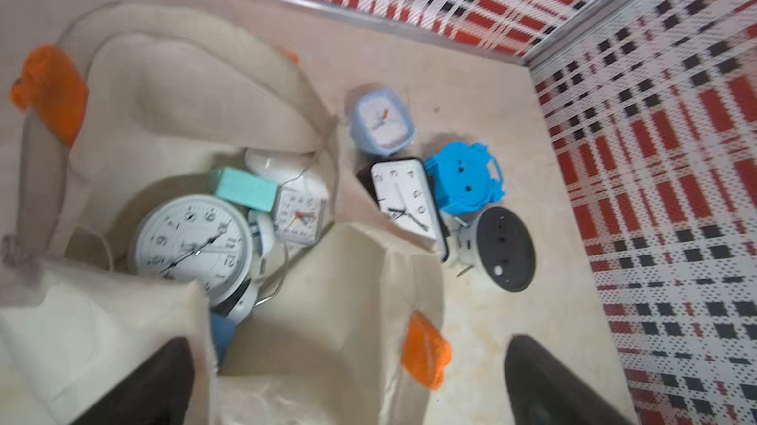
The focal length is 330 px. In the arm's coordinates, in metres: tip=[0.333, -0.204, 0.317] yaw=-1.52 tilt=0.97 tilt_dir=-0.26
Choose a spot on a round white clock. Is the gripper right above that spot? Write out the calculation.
Round white clock: at (194, 242)
Where the gripper would land: (234, 338)
Error right in the image ≈ -0.051 m
Error up in the image ≈ 0.080 m
Image right, in the arm's axes = (cos(yaw), sin(yaw)) = (cos(-1.52), sin(-1.52)) = (0.051, -0.999)
Image up, in the arm's axes = (-sin(yaw), cos(yaw)) = (0.999, 0.051)
Move = error right * image right + error up * image up = -0.051 * (0.051, -0.999) + 0.080 * (0.999, 0.051) = (0.077, 0.055) m
Target = tip + move = (0.333, -0.204) + (0.077, 0.055) = (0.410, -0.149) m
Distance to move = sqrt(0.077^2 + 0.055^2) = 0.095 m
Lined up (within 0.02 m)? 0.095 >= 0.02, so no
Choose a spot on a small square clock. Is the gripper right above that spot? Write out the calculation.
Small square clock: at (300, 214)
Where the gripper would land: (234, 338)
Error right in the image ≈ 0.052 m
Error up in the image ≈ 0.119 m
Image right, in the arm's axes = (cos(yaw), sin(yaw)) = (cos(-1.52), sin(-1.52)) = (0.051, -0.999)
Image up, in the arm's axes = (-sin(yaw), cos(yaw)) = (0.999, 0.051)
Move = error right * image right + error up * image up = 0.052 * (0.051, -0.999) + 0.119 * (0.999, 0.051) = (0.122, -0.046) m
Target = tip + move = (0.333, -0.204) + (0.122, -0.046) = (0.455, -0.250) m
Distance to move = sqrt(0.122^2 + (-0.046)^2) = 0.130 m
Lined up (within 0.02 m)? 0.130 >= 0.02, so no
